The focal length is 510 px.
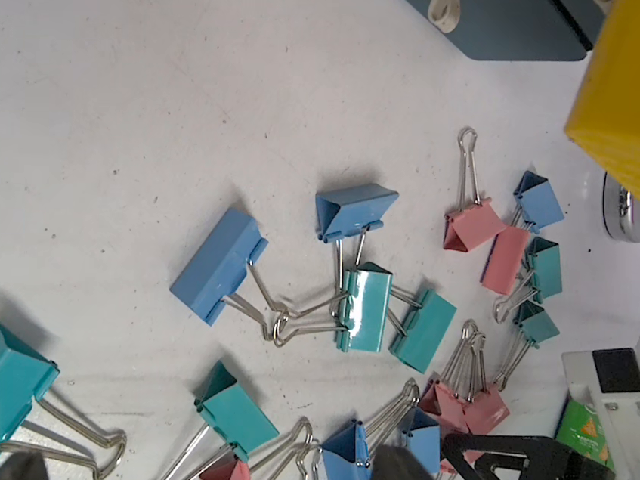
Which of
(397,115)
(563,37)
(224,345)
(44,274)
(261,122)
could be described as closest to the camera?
(44,274)

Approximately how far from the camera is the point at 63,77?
7.17 inches

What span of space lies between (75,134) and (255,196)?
0.105m

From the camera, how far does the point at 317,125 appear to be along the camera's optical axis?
29.2 cm

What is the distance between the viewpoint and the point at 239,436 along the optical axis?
291 mm

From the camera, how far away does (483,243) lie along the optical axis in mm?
460

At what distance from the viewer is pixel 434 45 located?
35.1 cm

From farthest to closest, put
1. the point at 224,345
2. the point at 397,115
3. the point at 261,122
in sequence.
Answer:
the point at 397,115 → the point at 224,345 → the point at 261,122

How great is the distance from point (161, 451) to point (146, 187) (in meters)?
0.135

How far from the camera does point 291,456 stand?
343mm

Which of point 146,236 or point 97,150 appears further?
point 146,236

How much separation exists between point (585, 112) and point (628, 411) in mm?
330

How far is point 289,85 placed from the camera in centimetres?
26.9

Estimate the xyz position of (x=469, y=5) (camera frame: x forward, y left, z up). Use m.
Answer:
(0.299, -0.079, 0.123)

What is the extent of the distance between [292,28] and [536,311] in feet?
1.228

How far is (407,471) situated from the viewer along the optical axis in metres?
0.091

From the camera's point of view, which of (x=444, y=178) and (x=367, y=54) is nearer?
(x=367, y=54)

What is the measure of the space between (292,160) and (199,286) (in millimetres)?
86

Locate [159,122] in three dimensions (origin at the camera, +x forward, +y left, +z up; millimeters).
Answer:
(219, 73, 50)

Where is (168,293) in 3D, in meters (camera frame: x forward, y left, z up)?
(0.246, 0.075, -0.025)

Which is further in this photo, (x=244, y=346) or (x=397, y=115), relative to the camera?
(x=397, y=115)

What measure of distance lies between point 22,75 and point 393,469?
17.3cm

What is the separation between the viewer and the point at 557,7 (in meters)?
0.278
